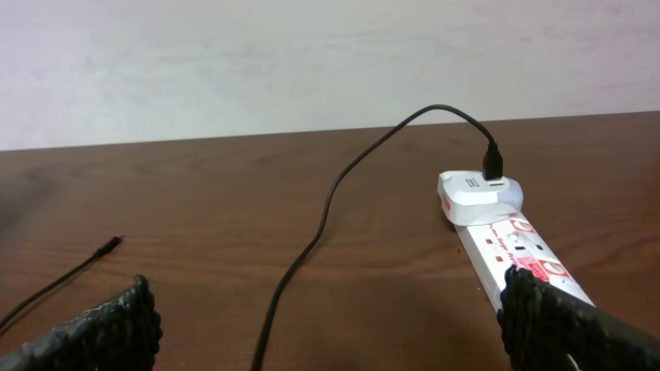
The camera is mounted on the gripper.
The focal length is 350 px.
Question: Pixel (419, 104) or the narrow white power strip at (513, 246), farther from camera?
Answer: My answer is pixel (419, 104).

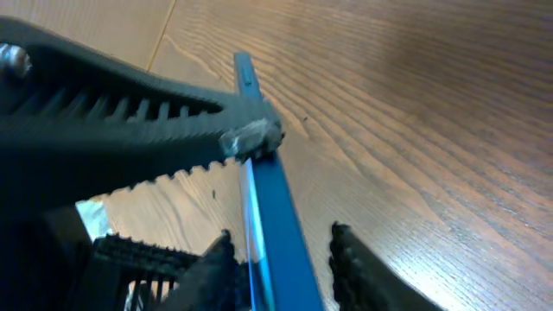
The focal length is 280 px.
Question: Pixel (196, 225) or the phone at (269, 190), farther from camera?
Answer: My answer is pixel (196, 225).

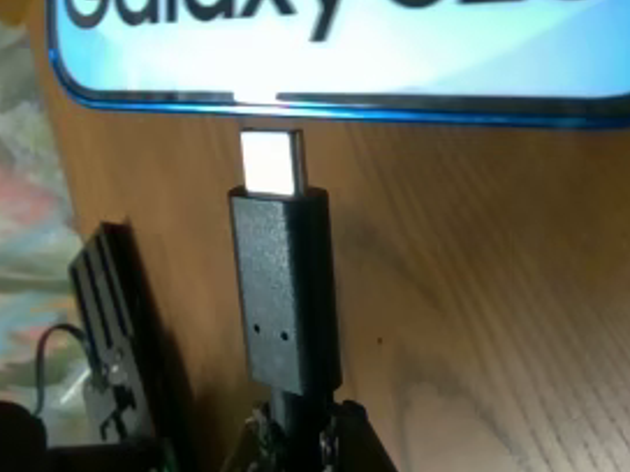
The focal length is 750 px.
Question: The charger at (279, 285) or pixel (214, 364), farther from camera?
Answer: My answer is pixel (214, 364).

